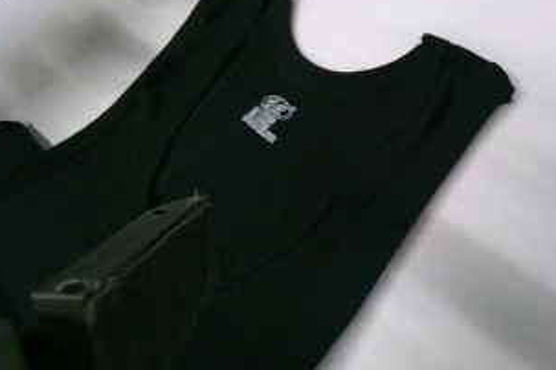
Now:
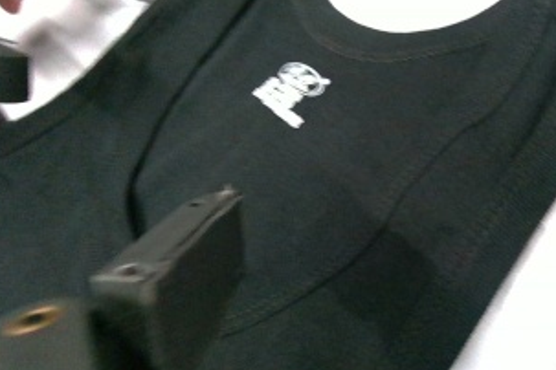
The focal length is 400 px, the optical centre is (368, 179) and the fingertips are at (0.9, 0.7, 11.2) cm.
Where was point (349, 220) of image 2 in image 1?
[307, 205]
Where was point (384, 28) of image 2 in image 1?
[335, 68]
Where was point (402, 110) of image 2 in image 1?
[344, 129]
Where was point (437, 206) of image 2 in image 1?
[362, 192]
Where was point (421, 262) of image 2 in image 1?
[351, 229]
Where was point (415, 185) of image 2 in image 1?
[348, 179]
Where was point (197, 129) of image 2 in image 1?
[199, 146]
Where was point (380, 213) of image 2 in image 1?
[326, 199]
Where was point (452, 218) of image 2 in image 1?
[371, 200]
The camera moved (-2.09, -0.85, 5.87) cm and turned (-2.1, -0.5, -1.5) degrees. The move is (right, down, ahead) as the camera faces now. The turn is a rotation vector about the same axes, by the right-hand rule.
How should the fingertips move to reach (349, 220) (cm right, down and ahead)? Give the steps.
Match in image 1: (307, 205)
Lens distortion: small
Without the rotation = (307, 205) rotated by (2.1, 0.5, 1.5) degrees = (310, 189)
Parallax in x = 310 − 349 = -39 px
Pixels from centre = 310 − 368 = -58 px
Depth = (focal length × move right − pixels from centre × move ahead) ÷ parallax = (400 × (-2.09) − (-58) × 5.87) ÷ (-39) = (-836 − (-340.46)) ÷ (-39) = -495.54 ÷ (-39) = 12.7 cm
Right of the camera = (x − centre x) × depth ÷ focal length = (349 − 368) × 12.7 ÷ 400 = -0.6 cm
Down from the camera = (y − centre y) × depth ÷ focal length = (220 − 179) × 12.7 ÷ 400 = 1.3 cm
Offset = (right, down, depth) − fingertips = (-0.6, 1.3, 12.7) − (0.9, 0.7, 11.2) = (-1.5, 0.6, 1.5) cm
Would the fingertips close on that exact spot? maybe
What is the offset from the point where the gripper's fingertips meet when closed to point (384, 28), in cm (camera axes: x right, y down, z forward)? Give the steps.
Match in image 1: (335, 68)
Lens distortion: small
Without the rotation = (335, 68) rotated by (2.1, 0.5, 1.5) degrees = (341, 51)
Parallax in x = 341 − 384 = -43 px
Pixels from centre = 341 − 368 = -27 px
Depth = (focal length × move right − pixels from centre × move ahead) ÷ parallax = (400 × (-2.09) − (-27) × 5.87) ÷ (-43) = (-836 − (-158.49)) ÷ (-43) = -677.51 ÷ (-43) = 15.8 cm
Right of the camera = (x − centre x) × depth ÷ focal length = (384 − 368) × 15.8 ÷ 400 = 0.6 cm
Down from the camera = (y − centre y) × depth ÷ focal length = (28 − 179) × 15.8 ÷ 400 = -6.0 cm
Offset = (right, down, depth) − fingertips = (0.6, -6.0, 15.8) − (0.9, 0.7, 11.2) = (-0.3, -6.7, 4.6) cm
Would the fingertips close on that exact spot? no
